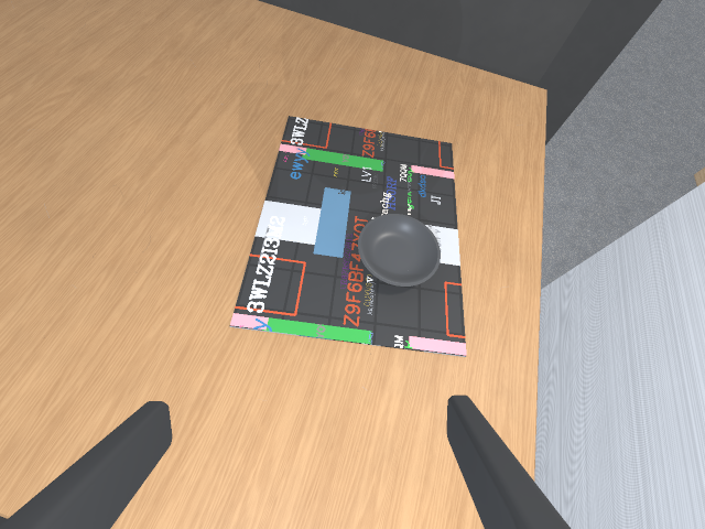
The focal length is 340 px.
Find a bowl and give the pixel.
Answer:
(399,249)

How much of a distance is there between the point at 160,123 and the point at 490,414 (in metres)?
0.488

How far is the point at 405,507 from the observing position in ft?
0.855

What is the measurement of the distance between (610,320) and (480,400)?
0.607 m

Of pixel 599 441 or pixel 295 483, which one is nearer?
pixel 295 483

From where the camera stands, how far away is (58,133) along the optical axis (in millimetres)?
389

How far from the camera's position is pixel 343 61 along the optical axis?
0.522 m

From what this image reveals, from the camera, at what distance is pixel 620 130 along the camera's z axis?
1935mm

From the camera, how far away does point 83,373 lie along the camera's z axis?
27.7cm

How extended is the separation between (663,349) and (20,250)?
91.1 cm

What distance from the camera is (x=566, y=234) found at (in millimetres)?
1515

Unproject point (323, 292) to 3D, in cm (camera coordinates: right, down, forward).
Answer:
(-2.9, 2.8, 33.3)

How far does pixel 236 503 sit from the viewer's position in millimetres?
249

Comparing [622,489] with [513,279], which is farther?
[622,489]

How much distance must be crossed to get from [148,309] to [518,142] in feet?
1.664

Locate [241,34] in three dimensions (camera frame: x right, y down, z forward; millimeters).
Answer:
(-172, -357, 522)

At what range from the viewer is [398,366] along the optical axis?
0.311 m

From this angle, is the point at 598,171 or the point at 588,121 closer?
the point at 598,171
